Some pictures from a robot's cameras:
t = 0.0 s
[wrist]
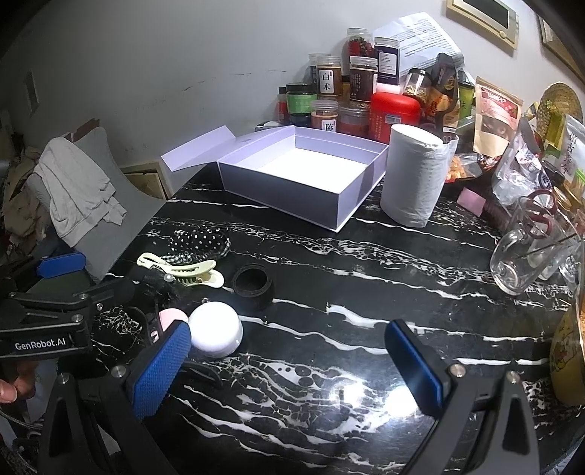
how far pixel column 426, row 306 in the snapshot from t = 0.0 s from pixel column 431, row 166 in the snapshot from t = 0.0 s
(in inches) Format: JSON {"estimate_in": 6.6}
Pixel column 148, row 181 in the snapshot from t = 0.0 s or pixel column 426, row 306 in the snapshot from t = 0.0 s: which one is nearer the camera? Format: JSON {"estimate": "pixel column 426, row 306 in the snapshot from t = 0.0 s"}
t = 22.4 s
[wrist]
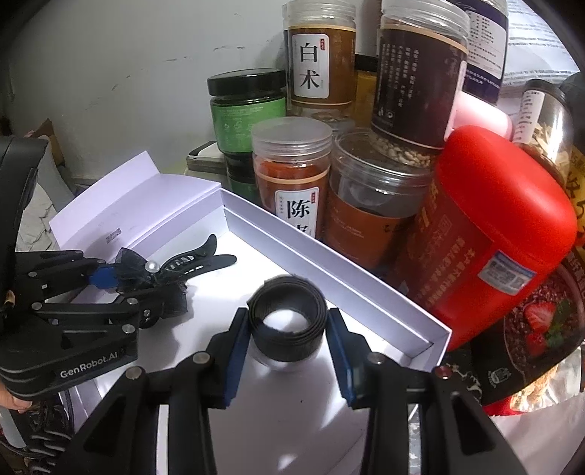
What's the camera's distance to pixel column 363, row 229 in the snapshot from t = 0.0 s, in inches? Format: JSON {"estimate_in": 12.1}
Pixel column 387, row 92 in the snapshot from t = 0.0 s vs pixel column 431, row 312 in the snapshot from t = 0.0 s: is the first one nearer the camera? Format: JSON {"estimate": false}
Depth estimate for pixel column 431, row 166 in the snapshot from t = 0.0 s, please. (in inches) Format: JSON {"estimate_in": 9.5}
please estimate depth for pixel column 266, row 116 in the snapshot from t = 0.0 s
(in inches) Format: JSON {"estimate_in": 25.5}
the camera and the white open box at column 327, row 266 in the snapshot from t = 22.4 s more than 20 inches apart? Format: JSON {"estimate": false}
